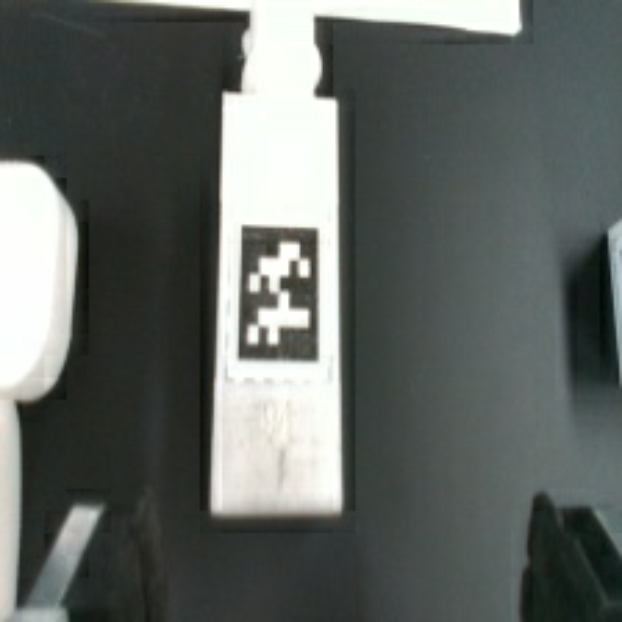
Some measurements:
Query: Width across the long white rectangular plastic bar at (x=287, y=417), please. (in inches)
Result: Close to 1.2 inches.
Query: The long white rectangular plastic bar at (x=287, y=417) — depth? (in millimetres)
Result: About 106 millimetres.
